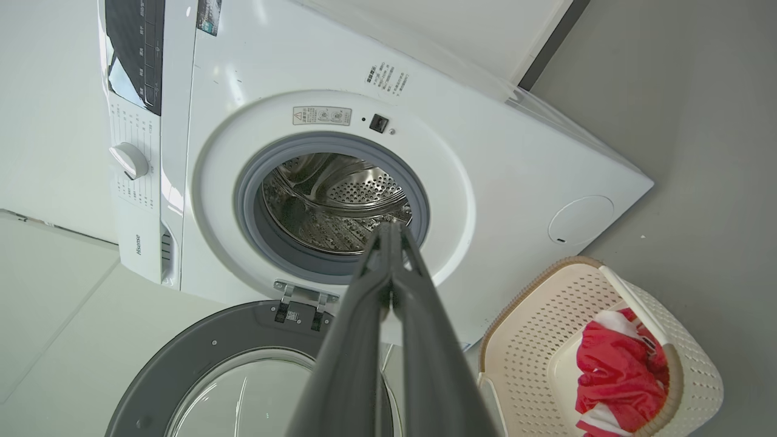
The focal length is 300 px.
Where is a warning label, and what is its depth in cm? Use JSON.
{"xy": [308, 114], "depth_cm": 42.2}
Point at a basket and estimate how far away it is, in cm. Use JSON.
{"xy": [530, 372], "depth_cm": 56.7}
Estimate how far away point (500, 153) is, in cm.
44.1
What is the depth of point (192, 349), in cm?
51.9
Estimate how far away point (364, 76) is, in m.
0.375
